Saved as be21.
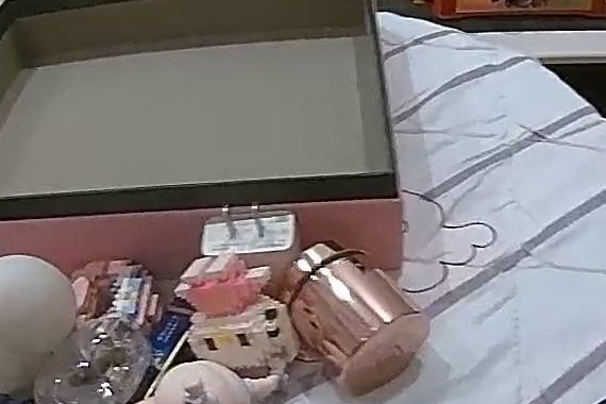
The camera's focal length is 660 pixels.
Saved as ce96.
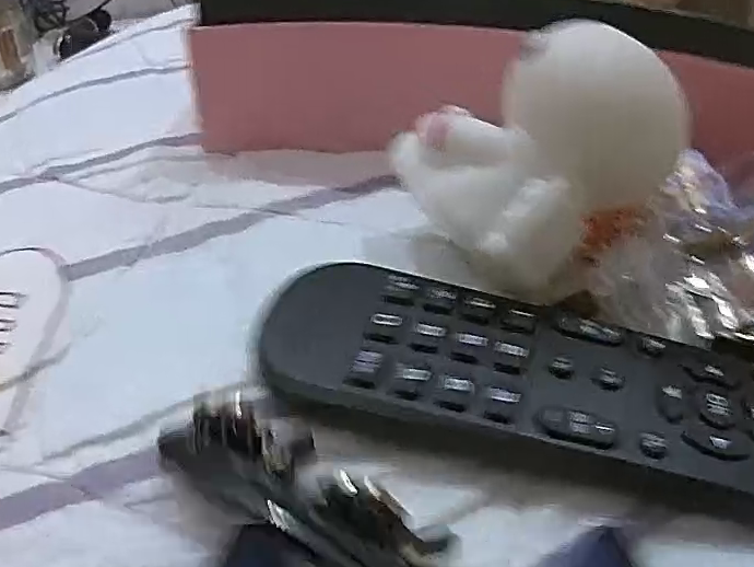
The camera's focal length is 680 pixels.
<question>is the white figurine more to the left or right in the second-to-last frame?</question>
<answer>Left.</answer>
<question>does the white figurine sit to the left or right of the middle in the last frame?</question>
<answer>Right.</answer>
